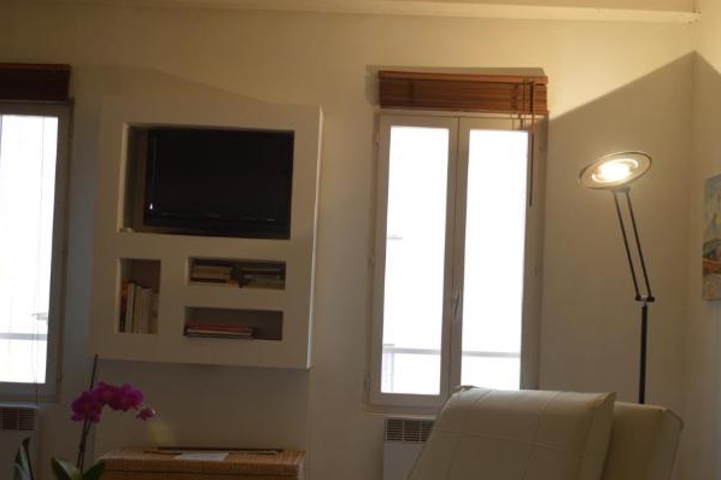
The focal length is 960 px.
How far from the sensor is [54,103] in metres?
4.91

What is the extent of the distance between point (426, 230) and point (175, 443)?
1.60 metres

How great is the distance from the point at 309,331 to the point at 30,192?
1.62 metres

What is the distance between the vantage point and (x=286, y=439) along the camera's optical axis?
181 inches

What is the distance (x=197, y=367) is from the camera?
4.64 meters

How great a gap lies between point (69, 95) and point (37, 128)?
0.78 feet

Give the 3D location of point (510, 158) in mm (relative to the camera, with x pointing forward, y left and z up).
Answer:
(4825, -755, 407)

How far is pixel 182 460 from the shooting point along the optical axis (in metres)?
4.09

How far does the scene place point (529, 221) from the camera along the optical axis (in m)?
4.77

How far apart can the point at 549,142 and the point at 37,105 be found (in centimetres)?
257

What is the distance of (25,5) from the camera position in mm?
4977

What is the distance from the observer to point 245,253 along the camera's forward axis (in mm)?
4467

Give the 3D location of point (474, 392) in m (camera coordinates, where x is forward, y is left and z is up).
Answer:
(3.52, -0.42, -0.57)

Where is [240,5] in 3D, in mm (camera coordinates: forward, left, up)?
(4917, 599, 1171)

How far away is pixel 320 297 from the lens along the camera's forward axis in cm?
477

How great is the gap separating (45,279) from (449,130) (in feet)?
7.05

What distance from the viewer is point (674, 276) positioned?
4736 millimetres

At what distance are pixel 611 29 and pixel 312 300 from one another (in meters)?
2.03
